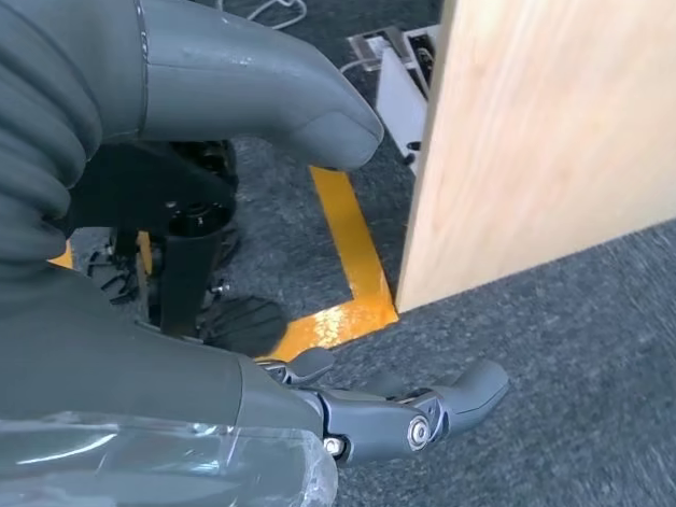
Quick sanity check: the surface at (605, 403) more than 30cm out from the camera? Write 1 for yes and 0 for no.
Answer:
1
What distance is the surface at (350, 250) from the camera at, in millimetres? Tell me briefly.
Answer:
The surface at (350, 250) has a depth from the camera of 836mm.
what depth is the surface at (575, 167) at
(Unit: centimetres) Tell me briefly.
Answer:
In this image, the depth of the surface at (575, 167) is roughly 51.6cm.
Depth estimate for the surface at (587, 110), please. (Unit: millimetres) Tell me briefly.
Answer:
The range from the camera to the surface at (587, 110) is 423mm.
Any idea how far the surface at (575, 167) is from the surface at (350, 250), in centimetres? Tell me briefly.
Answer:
A straight line from the surface at (575, 167) to the surface at (350, 250) would be 41.9cm long.
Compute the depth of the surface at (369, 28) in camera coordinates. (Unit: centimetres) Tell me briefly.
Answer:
Relative to the camera, the surface at (369, 28) sits at a depth of 108.1cm.
